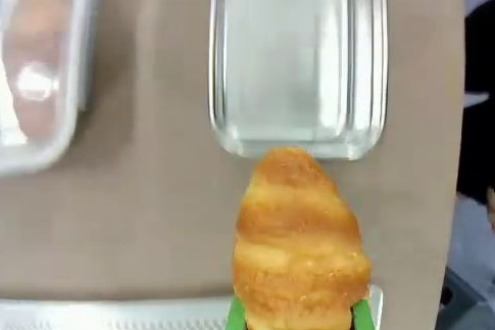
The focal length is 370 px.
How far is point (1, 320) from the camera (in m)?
0.262
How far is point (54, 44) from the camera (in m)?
0.204
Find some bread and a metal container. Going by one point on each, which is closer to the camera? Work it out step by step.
Bread: at (301, 267), depth ≈ 11.8 cm
Metal container: at (299, 33), depth ≈ 28.7 cm
Compare the depths: 11.8 < 28.7
Answer: bread
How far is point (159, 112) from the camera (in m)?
0.271
